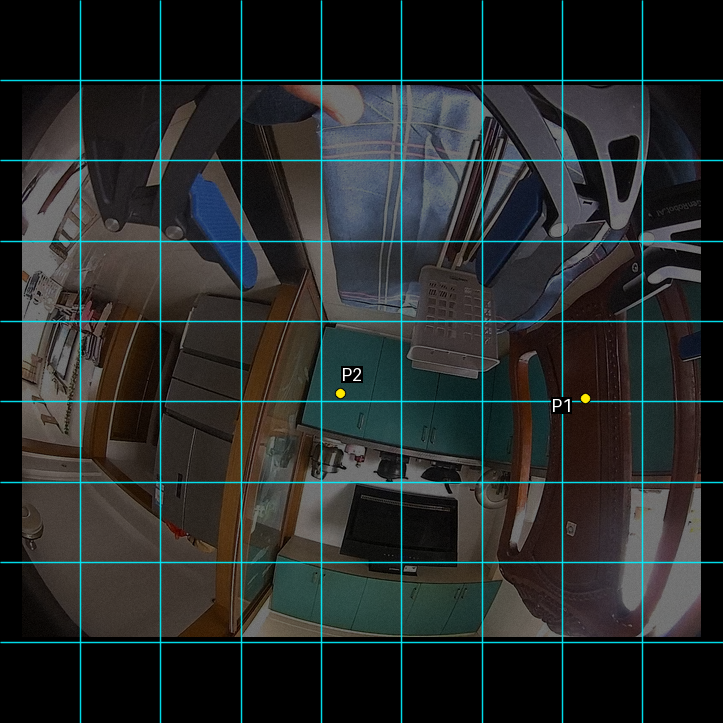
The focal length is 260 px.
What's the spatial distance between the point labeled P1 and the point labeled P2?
Approximately 1.48 m.
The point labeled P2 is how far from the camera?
It's 1.67 m away.
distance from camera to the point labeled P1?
The camera is 0.28 m from the point labeled P1.
